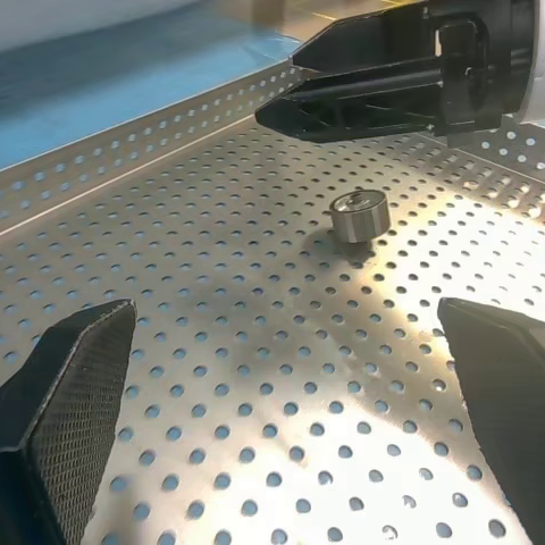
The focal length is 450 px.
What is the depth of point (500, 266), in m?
0.28
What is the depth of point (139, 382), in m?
0.22
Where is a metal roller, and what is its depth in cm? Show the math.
Pixel: (360, 212)
Opposite edges: (333, 221), (388, 210)
Span in the image = sqrt((388 - 333)**2 + (221 - 210)**2) = 56 px
Physical span ~ 3.3 cm
Depth = focal length * physical span / span in the image = 450 * 3.3 / 56 = 26.5 cm
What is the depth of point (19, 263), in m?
0.29
